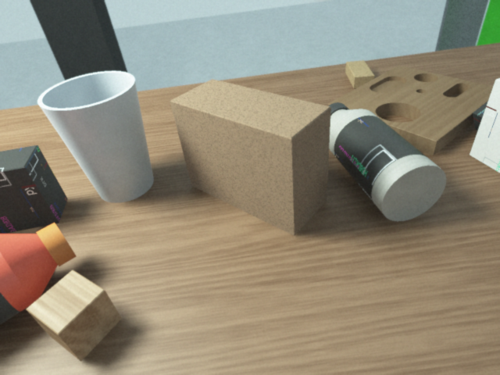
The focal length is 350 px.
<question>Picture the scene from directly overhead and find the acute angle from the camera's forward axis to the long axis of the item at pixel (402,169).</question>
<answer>10°.</answer>
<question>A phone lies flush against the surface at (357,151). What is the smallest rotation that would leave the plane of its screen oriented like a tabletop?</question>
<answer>57°.</answer>
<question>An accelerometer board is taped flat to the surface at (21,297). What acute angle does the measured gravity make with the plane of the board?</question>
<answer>6°.</answer>
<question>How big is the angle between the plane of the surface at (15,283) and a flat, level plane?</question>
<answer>72°.</answer>
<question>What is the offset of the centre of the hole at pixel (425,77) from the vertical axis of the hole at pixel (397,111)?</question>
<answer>10 cm.</answer>
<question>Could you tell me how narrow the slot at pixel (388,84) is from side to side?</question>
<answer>3 cm.</answer>
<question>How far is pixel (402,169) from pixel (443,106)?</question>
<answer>18 cm.</answer>
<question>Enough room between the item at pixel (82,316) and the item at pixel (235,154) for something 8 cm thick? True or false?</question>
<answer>True.</answer>
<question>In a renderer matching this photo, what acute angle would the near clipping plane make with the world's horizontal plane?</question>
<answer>52°.</answer>
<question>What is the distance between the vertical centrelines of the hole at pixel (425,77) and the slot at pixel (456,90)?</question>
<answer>5 cm.</answer>
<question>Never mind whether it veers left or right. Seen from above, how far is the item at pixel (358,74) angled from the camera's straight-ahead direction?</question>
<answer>6°.</answer>
